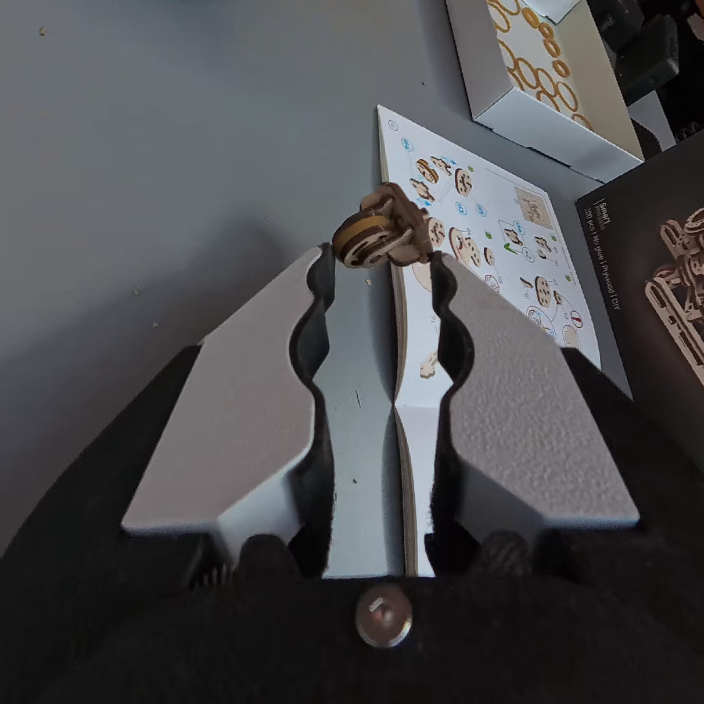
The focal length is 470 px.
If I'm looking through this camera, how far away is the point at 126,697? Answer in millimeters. 51 mm
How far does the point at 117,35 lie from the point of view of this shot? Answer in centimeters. 15.8 cm
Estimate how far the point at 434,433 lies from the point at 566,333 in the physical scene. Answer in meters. 0.107 m
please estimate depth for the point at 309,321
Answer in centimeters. 10.2 cm
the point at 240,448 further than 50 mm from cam yes
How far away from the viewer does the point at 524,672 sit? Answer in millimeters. 50 mm
